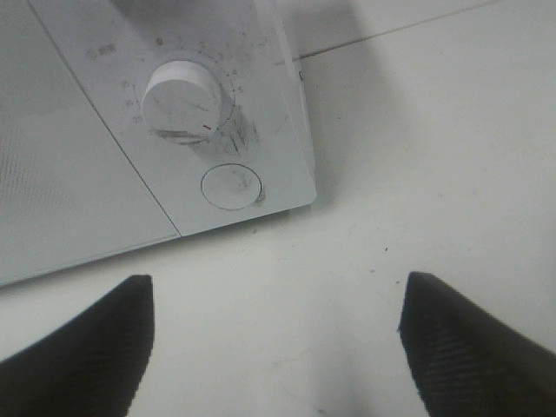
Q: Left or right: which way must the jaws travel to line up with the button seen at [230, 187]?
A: Left, I think.
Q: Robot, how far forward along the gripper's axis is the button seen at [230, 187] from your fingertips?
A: Roughly 0.142m.
